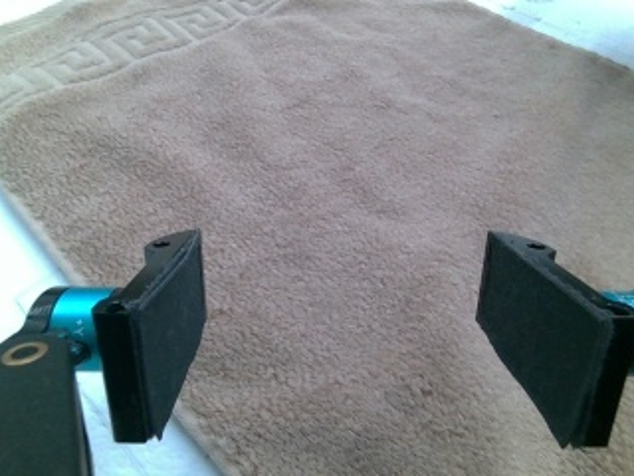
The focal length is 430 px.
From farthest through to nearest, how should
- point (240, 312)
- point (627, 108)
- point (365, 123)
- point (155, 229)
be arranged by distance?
point (627, 108) → point (365, 123) → point (155, 229) → point (240, 312)

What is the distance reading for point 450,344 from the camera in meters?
0.17

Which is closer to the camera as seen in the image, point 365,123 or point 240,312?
point 240,312

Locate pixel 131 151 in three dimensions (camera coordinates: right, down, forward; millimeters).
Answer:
(-95, -44, 216)

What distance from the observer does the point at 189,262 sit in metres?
0.09

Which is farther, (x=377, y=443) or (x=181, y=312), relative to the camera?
(x=377, y=443)

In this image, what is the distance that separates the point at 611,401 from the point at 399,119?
204 millimetres

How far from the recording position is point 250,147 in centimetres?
22.5

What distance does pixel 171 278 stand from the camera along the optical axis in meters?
0.08

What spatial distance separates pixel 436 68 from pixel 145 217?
0.695 feet

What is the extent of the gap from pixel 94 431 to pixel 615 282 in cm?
21.9

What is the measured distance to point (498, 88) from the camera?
280 mm

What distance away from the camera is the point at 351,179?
218mm

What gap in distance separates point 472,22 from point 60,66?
0.29 m

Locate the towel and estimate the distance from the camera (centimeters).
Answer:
(357, 169), 22.3 centimeters

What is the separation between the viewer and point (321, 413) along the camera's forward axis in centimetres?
14.9

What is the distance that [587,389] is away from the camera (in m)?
0.07

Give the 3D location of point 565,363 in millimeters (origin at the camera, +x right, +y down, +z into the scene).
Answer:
(43, 22, 76)
